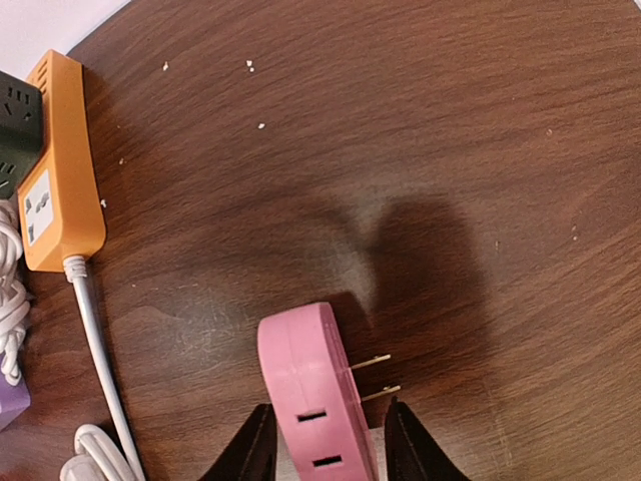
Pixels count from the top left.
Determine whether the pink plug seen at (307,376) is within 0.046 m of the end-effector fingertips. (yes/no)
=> Yes.
